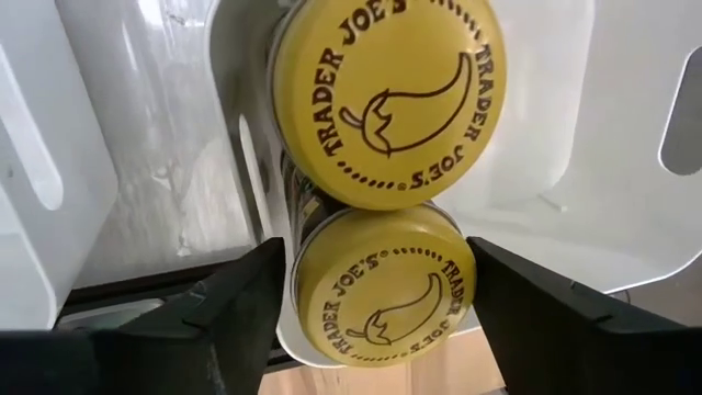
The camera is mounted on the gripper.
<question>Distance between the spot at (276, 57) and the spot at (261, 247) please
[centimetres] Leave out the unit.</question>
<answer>5.1</answer>
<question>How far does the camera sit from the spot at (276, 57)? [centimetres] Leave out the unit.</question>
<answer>6.4</answer>
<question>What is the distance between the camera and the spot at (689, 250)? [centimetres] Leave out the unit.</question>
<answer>16.1</answer>
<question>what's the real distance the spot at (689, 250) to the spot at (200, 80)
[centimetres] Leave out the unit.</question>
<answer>23.5</answer>
